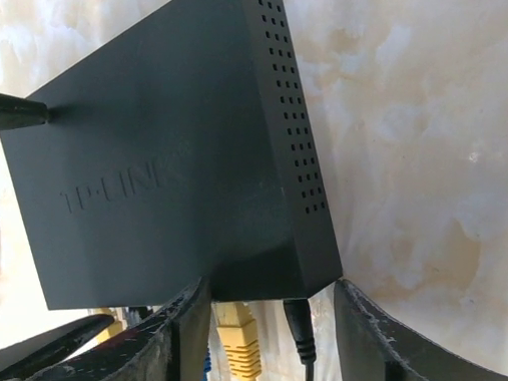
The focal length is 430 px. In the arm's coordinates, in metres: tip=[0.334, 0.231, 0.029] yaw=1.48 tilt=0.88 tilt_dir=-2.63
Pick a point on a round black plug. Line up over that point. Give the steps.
Round black plug: at (298, 322)
Spot straight below the gripper: (272, 289)
Error right in the picture: about 0.011 m
Error up in the picture: about -0.009 m
Picture right, in the arm's axes = (cos(yaw), sin(yaw)) = (cos(1.48), sin(1.48)) = (0.091, 0.996)
Picture up, in the arm's axes = (-sin(yaw), cos(yaw)) = (-0.996, 0.091)
Move = error right * picture right + error up * picture up = 0.011 * (0.091, 0.996) + (-0.009) * (-0.996, 0.091) = (0.010, 0.010) m
Target = tip + move = (0.334, 0.231) + (0.010, 0.010) = (0.344, 0.241) m
Distance to move = sqrt(0.010^2 + 0.010^2) = 0.014 m
Lined up already (within 0.02 m)? 0.014 < 0.02, so yes
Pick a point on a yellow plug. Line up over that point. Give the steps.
Yellow plug: at (237, 340)
Spot straight below the gripper: (272, 289)
Error right in the picture: about -0.015 m
Error up in the picture: about -0.022 m
Picture right, in the arm's axes = (cos(yaw), sin(yaw)) = (cos(1.48), sin(1.48)) = (0.091, 0.996)
Picture up, in the arm's axes = (-sin(yaw), cos(yaw)) = (-0.996, 0.091)
Move = error right * picture right + error up * picture up = -0.015 * (0.091, 0.996) + (-0.022) * (-0.996, 0.091) = (0.021, -0.017) m
Target = tip + move = (0.334, 0.231) + (0.021, -0.017) = (0.355, 0.214) m
Distance to move = sqrt(0.021^2 + (-0.017)^2) = 0.027 m
Lined up already (within 0.02 m)? 0.027 >= 0.02, so no
